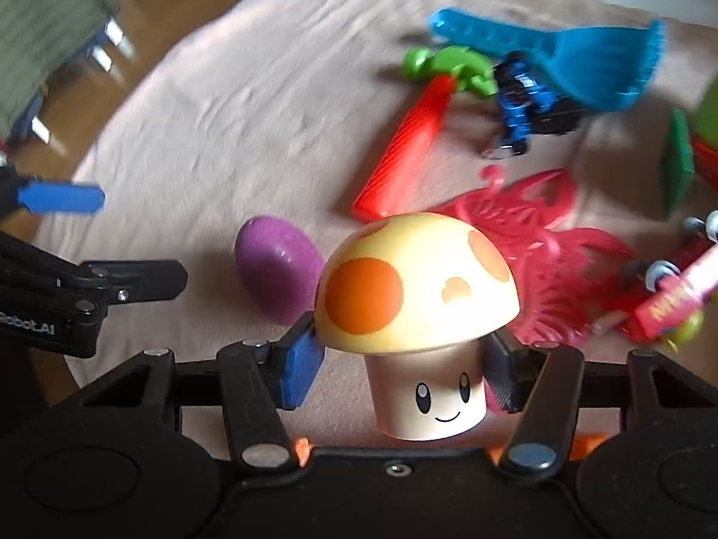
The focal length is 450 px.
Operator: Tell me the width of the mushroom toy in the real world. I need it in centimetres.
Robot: 4.5
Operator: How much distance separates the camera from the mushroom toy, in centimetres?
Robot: 10.4
